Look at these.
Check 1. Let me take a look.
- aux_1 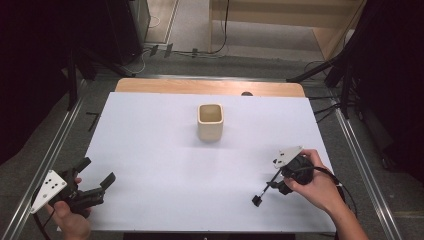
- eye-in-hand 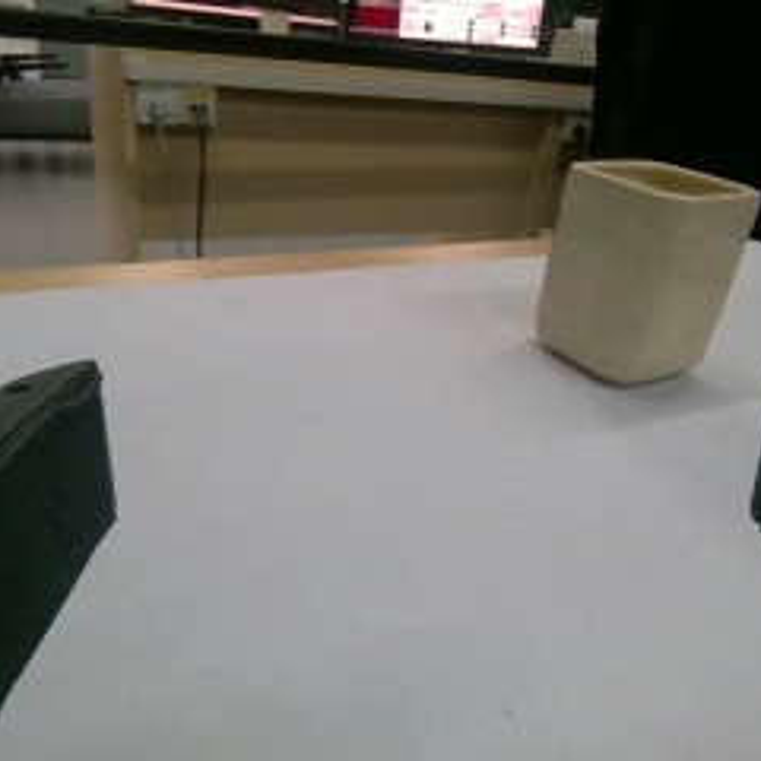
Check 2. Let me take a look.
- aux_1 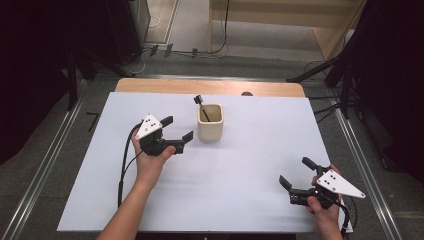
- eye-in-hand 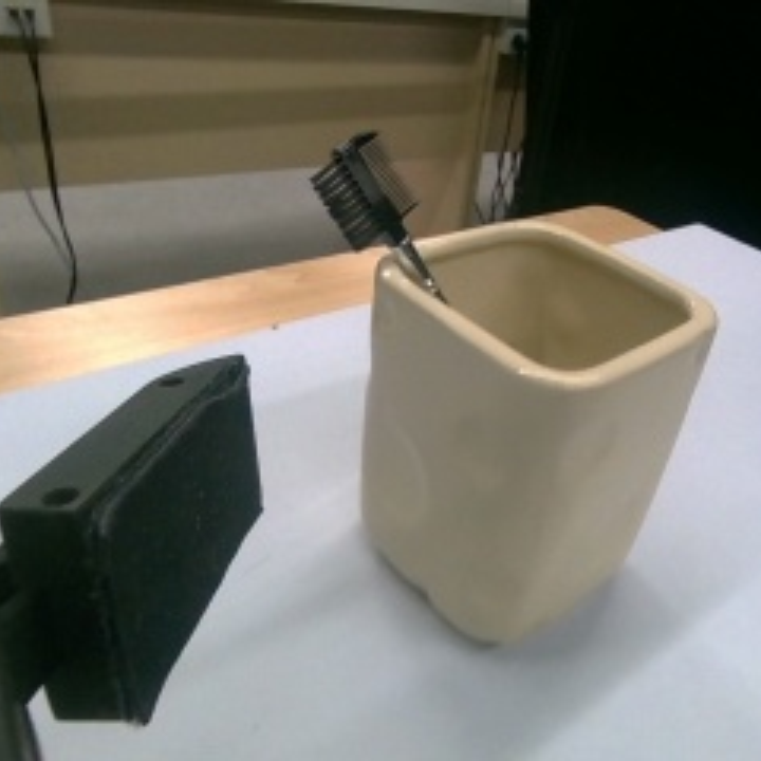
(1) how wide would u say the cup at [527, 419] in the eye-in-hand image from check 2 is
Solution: 10 cm.
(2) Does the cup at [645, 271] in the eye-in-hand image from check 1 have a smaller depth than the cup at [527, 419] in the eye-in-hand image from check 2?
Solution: No.
